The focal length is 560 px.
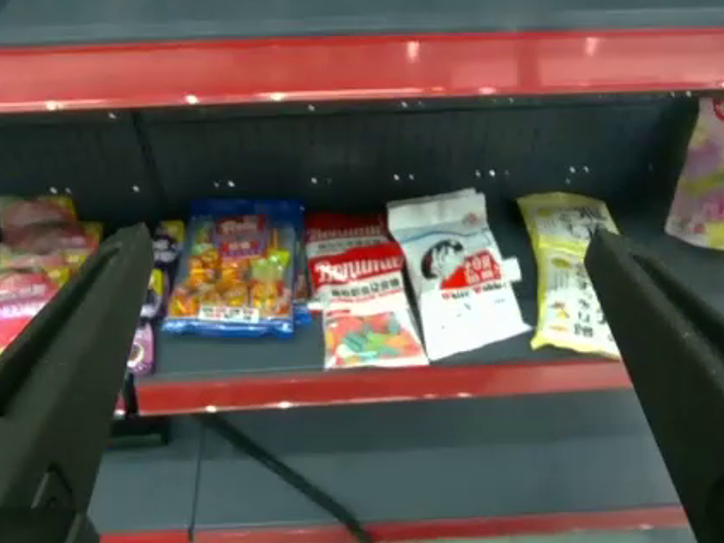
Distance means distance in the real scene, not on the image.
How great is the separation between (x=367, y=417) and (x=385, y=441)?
5.6 cm

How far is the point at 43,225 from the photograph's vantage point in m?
0.798

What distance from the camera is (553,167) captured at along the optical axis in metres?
0.851

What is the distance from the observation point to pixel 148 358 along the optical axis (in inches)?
25.83

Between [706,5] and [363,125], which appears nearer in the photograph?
[706,5]

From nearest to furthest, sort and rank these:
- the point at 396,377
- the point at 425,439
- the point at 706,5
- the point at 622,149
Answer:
1. the point at 706,5
2. the point at 396,377
3. the point at 622,149
4. the point at 425,439

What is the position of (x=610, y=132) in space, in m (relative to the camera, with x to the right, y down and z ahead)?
(0.351, -0.197, 0.817)

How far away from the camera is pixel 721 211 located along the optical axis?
804 millimetres

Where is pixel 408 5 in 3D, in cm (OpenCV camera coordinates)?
(3.2, -18.7, 39.7)

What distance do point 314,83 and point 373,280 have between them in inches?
14.26

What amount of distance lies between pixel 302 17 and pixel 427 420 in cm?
83.4

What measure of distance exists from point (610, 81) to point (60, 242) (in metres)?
0.710

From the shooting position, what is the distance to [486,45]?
382mm

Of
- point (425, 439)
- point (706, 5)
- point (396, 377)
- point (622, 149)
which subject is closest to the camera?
point (706, 5)

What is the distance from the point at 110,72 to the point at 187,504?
79.7 centimetres

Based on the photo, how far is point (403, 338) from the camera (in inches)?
27.09

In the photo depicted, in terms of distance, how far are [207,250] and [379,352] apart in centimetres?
26.9

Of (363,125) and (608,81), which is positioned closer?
(608,81)

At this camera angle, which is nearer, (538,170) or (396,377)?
(396,377)

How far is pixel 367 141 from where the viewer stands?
0.787 meters

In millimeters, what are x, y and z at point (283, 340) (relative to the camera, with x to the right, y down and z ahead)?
(-99, 85, 690)

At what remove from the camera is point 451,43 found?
0.380 meters

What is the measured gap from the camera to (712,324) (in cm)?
9.8
